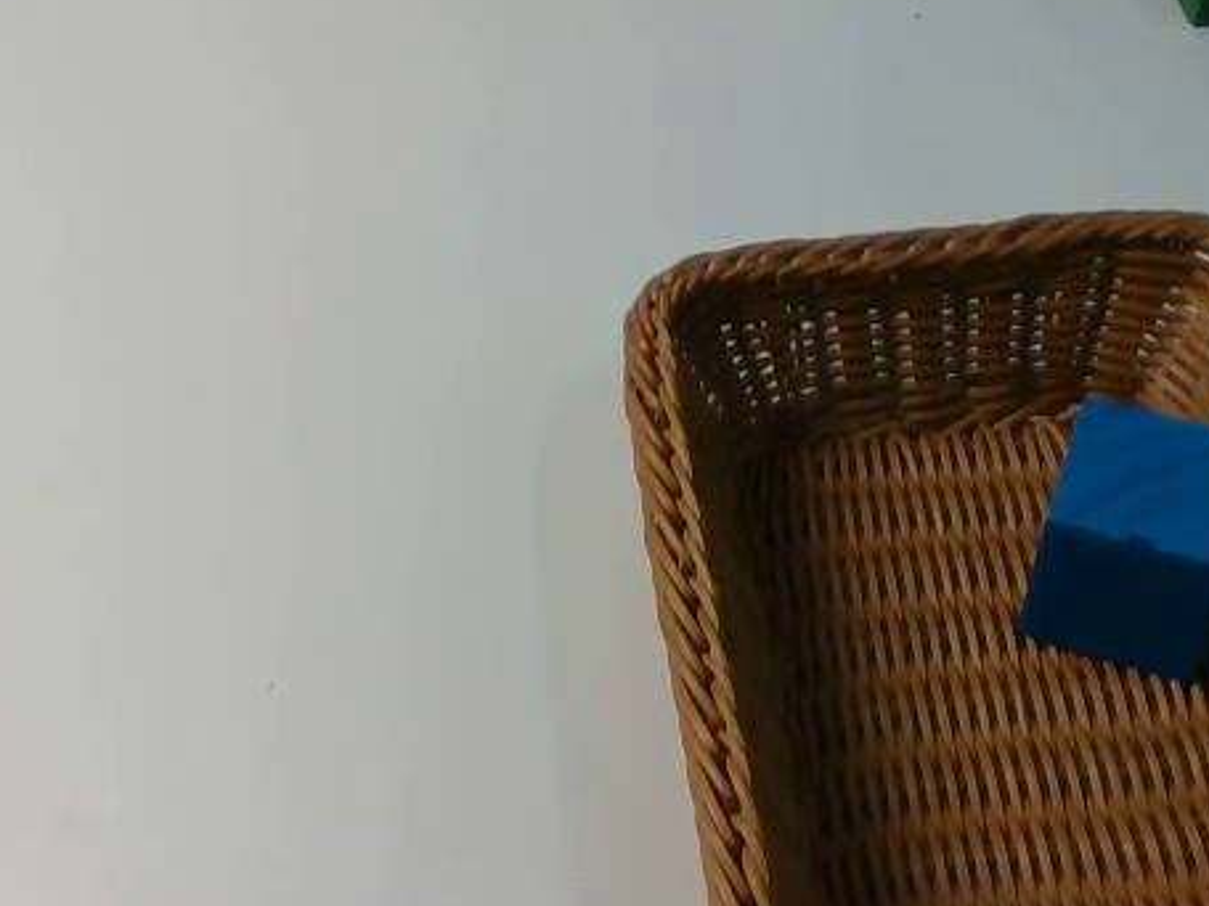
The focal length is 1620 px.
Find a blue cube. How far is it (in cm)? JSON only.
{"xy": [1146, 531], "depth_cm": 42.6}
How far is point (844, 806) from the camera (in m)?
0.437
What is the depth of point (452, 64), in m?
0.666
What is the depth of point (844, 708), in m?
0.457
